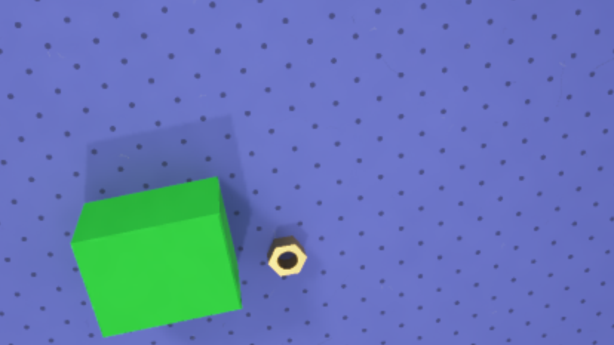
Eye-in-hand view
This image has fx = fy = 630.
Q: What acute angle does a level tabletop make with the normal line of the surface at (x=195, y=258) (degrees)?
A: 90
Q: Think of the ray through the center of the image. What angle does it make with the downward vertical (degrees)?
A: 28
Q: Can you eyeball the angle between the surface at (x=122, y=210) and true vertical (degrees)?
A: 0
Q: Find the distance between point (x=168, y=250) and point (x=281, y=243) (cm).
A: 5
